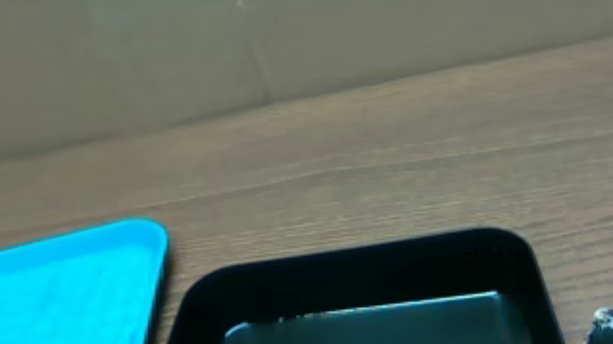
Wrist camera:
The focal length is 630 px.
What distance separates the spot at (450, 64) from the spot at (143, 31)? I need it in inches. Answer in a sentence.
The distance is about 12.3 in.
farther from camera: the spot at (268, 14) than the spot at (408, 139)?
Yes.
Guess how far the spot at (450, 64) is from the lens. I need it in inches. Answer in a sentence.
The depth is 24.3 in.
